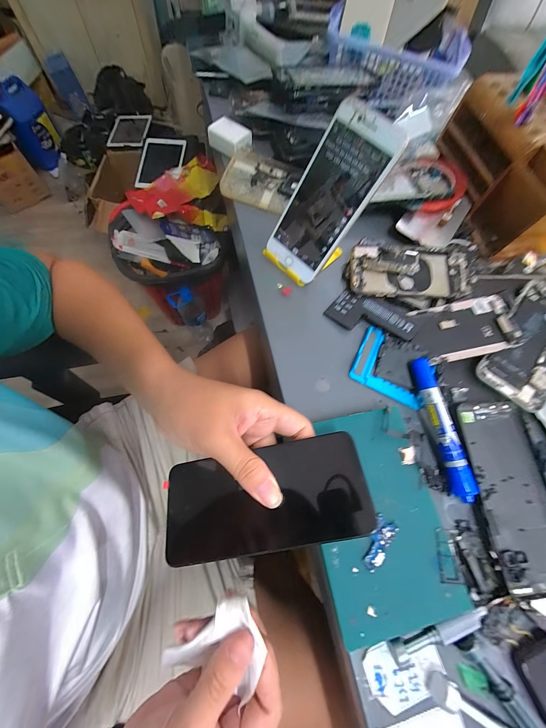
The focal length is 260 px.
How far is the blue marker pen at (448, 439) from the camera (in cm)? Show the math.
Edge pixels: (416, 359), (469, 503)
Physical size across the line of sight ~ 15.2 cm
Apparent size = sqrt((469 - 416)**2 + (503 - 359)**2) = 153 px
Depth = focal length * physical size / apparent size = 260 * 15.2 / 153 = 25.8 cm
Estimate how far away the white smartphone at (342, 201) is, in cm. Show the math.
Edge pixels: (380, 114), (278, 268)
Physical size across the line of sight ~ 19.3 cm
Apparent size = sqrt((380 - 278)**2 + (268 - 114)**2) = 185 px
Depth = focal length * physical size / apparent size = 260 * 19.3 / 185 = 27.1 cm
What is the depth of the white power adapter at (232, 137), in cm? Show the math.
Edge pixels: (210, 125), (250, 147)
Physical size across the line of sight ~ 6.7 cm
Apparent size = sqrt((250 - 210)**2 + (147 - 125)**2) = 46 px
Depth = focal length * physical size / apparent size = 260 * 6.7 / 46 = 37.9 cm
